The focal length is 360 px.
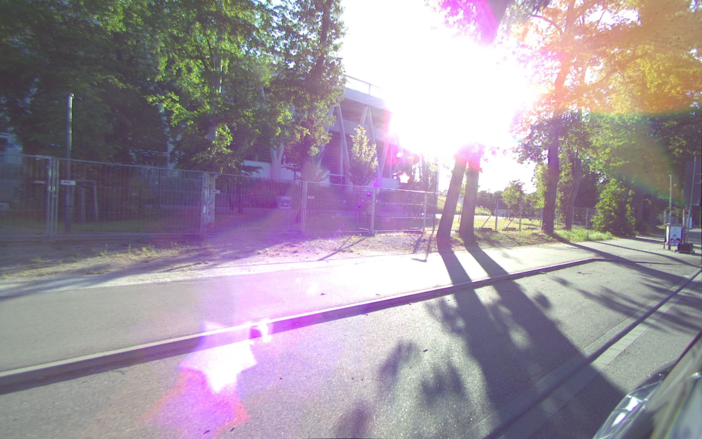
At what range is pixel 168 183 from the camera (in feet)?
147

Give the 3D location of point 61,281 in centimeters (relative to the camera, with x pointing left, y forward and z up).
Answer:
(413, 527, -93)

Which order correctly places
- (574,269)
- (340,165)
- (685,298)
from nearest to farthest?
1. (685,298)
2. (574,269)
3. (340,165)

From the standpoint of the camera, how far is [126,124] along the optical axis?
18.7 m

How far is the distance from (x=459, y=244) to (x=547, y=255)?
280 centimetres

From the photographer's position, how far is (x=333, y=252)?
9605 mm

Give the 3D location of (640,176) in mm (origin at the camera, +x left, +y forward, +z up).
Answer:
(-24307, 30011, 3070)

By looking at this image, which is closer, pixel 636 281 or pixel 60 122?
pixel 636 281

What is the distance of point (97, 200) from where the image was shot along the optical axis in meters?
17.6

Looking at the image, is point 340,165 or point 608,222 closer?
point 608,222

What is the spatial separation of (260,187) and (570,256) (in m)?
45.4

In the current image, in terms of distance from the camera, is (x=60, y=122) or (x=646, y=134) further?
(x=646, y=134)

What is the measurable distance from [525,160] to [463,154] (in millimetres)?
11843

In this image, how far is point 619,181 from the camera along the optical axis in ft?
91.7

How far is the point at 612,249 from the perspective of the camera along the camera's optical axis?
14.6 m

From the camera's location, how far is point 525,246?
14326mm

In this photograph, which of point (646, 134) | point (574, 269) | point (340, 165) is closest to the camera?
point (574, 269)

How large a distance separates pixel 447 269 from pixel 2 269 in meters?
8.01

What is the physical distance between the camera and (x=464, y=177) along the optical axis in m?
13.4

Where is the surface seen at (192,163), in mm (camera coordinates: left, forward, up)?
(6197, 14633, 2007)

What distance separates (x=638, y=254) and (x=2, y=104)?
28435 mm

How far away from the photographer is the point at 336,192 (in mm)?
60522

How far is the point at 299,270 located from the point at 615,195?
3027cm
